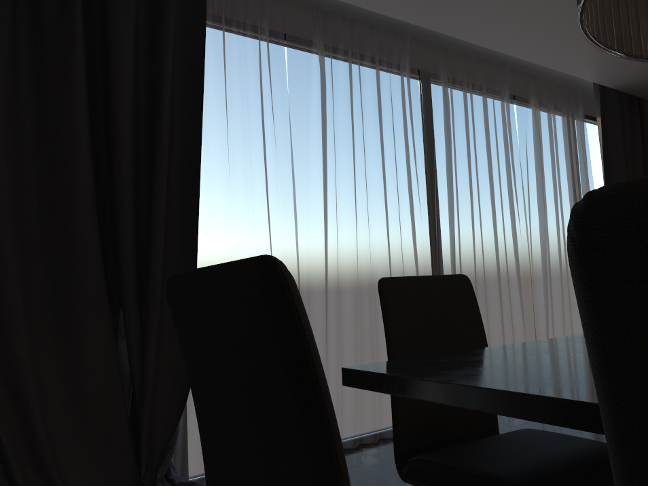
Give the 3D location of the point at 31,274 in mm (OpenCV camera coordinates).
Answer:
(-1190, 129, 2576)

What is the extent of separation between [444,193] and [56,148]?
252 centimetres

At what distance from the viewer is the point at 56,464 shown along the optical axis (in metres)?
2.48

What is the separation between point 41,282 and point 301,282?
134 centimetres

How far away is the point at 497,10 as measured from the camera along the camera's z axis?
11.0ft

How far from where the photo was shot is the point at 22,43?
2.64 meters

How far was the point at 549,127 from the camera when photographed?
16.4ft

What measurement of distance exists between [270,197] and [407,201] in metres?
1.02

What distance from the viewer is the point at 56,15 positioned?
2674 millimetres

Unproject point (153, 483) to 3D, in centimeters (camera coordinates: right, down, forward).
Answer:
(-73, 104, 268)

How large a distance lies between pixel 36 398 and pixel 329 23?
8.65ft

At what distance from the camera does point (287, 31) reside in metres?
3.58

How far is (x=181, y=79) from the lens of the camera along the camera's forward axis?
303 centimetres

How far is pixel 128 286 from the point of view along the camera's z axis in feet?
9.04

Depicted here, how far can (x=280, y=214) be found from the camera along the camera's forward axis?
340 cm

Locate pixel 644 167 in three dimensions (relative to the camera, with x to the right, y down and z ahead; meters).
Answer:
(2.98, -0.71, 5.31)

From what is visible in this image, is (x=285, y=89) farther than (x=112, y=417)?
Yes

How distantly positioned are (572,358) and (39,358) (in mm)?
2151

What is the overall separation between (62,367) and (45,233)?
56 cm

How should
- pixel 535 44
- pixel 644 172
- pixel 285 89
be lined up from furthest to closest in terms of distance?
pixel 644 172 → pixel 535 44 → pixel 285 89

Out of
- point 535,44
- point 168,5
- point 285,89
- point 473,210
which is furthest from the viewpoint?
point 473,210

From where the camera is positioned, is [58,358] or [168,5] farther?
[168,5]

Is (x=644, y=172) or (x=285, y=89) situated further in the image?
(x=644, y=172)
